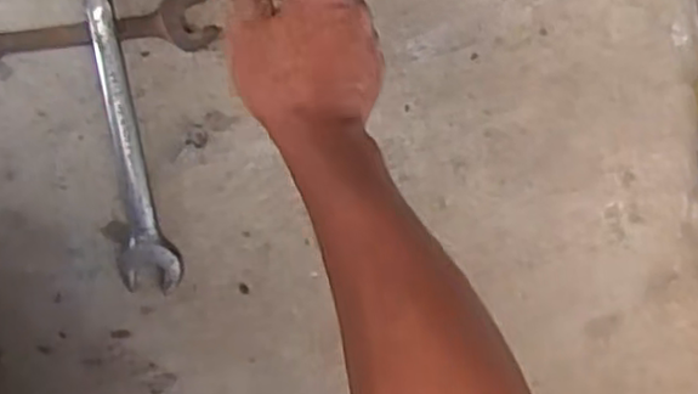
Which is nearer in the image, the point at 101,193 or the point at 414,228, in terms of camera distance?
the point at 414,228

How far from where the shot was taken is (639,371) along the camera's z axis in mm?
597

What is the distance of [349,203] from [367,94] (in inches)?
3.60

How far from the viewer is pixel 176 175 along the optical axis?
58.5 cm

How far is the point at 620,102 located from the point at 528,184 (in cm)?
9.3

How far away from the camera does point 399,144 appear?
1.954ft

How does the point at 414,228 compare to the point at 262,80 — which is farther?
the point at 262,80

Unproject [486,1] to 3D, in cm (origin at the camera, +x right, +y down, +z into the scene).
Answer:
(10.1, -14.4, 60.4)

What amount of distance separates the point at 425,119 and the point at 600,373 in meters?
0.220

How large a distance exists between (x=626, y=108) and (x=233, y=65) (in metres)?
0.317

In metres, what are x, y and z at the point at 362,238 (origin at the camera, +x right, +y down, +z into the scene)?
(0.006, 0.019, 0.361)

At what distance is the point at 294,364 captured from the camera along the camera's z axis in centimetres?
57.8

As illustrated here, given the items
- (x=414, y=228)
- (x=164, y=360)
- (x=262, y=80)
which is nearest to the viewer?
(x=414, y=228)

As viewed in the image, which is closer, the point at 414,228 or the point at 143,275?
the point at 414,228

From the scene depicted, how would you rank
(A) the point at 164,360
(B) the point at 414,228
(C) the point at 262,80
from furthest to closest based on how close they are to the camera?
(A) the point at 164,360
(C) the point at 262,80
(B) the point at 414,228

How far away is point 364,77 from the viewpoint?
1.447ft

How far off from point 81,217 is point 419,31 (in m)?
0.281

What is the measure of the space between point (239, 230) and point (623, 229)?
0.279 m

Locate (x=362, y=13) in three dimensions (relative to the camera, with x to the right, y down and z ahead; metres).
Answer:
(0.007, -0.102, 0.453)

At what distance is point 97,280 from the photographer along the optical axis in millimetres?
582

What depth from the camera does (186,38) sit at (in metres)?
0.586

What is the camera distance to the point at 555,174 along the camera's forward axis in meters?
0.602

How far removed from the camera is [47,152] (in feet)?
1.919
